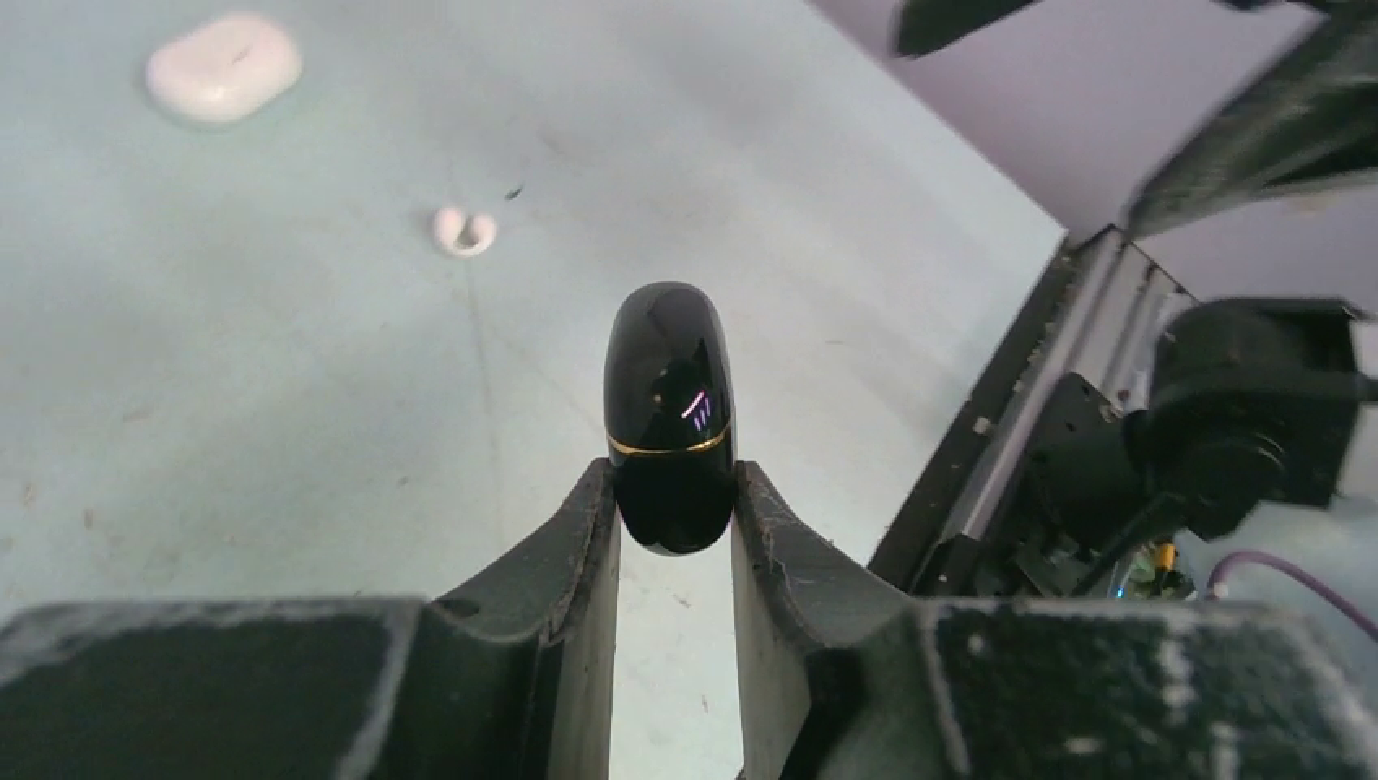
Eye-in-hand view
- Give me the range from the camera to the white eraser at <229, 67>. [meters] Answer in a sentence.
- I'd say 0.296 m.
